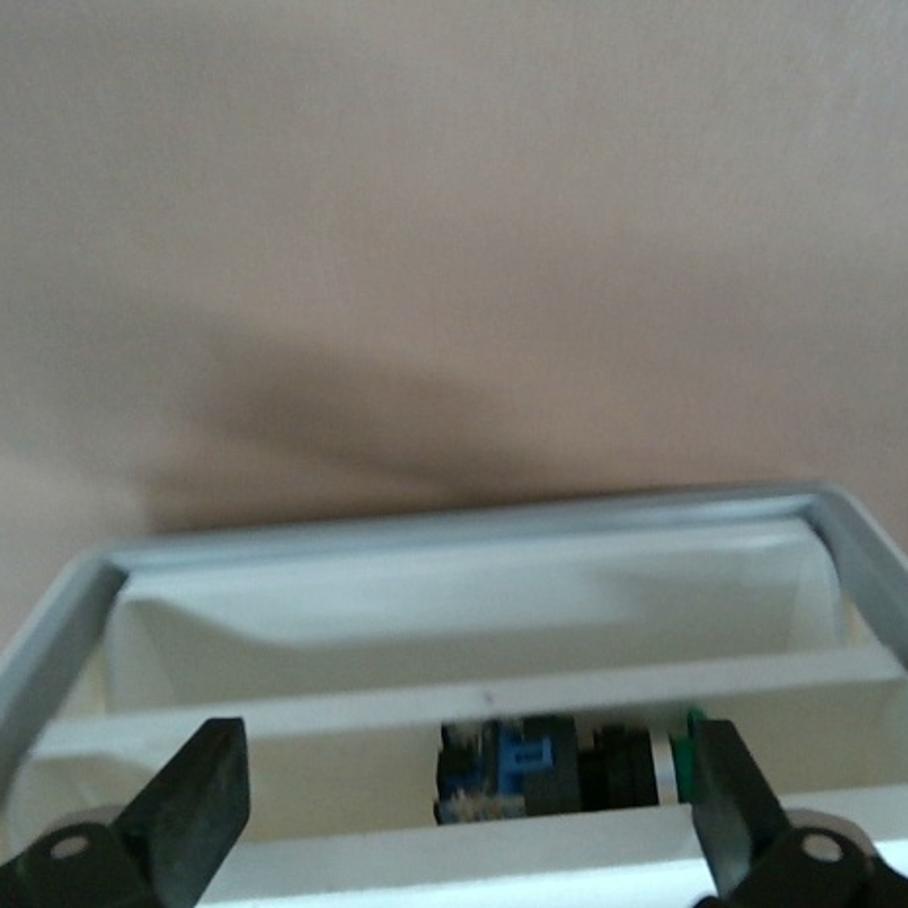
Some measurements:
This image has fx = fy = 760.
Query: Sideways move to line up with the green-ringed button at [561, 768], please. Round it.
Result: 2 cm right or so.
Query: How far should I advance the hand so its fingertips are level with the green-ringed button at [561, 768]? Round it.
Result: 4 cm more.
